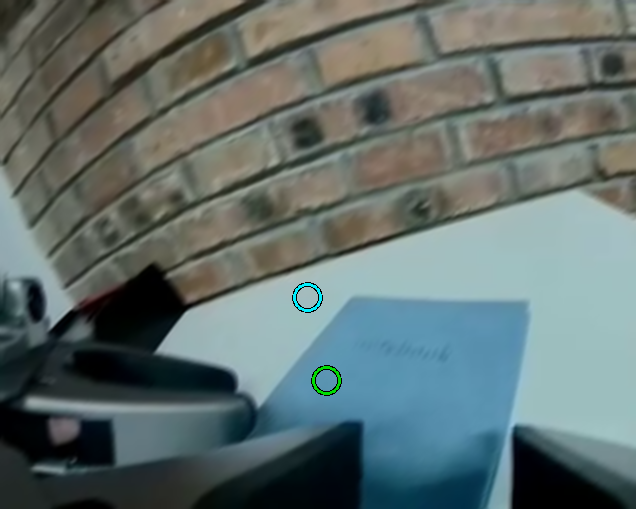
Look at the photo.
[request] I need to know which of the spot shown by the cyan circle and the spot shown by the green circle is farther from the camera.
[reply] spot shown by the cyan circle
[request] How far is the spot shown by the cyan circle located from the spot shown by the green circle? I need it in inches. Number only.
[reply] 5.3
